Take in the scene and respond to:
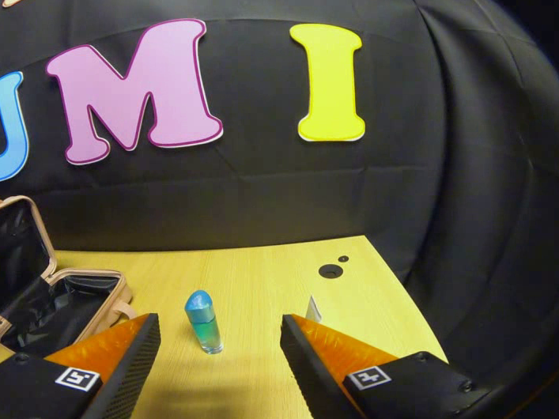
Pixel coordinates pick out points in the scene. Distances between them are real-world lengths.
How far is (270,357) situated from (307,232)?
15.52 inches

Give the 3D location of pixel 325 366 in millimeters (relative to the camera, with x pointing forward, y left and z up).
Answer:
(88, -25, -74)

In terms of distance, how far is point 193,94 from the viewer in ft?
1.40

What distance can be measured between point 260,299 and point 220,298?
0.08m

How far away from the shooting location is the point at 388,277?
1.766ft

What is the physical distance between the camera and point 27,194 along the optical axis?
41.8cm

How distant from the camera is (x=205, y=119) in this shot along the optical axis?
1.503 ft

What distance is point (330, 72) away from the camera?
0.47 meters

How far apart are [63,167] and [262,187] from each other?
0.48m

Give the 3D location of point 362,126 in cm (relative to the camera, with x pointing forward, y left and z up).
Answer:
(54.8, -20.4, 21.2)

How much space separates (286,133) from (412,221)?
510 mm

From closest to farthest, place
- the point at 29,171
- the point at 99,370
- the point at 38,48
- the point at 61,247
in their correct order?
the point at 99,370
the point at 38,48
the point at 29,171
the point at 61,247

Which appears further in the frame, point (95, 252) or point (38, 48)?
point (95, 252)

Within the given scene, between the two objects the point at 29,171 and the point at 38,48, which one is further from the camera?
the point at 29,171

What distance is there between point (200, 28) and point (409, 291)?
1.06 m

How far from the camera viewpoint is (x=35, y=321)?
305 mm

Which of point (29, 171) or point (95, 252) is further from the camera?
point (95, 252)

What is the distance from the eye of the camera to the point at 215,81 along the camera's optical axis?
42.8cm

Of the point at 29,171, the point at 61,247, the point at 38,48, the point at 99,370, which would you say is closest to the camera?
the point at 99,370

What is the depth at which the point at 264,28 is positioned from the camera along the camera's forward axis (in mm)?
397

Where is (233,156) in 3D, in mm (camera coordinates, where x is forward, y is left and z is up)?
(516, 93, 127)

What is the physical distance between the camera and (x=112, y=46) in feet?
1.07

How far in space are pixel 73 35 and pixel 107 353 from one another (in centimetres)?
63.7
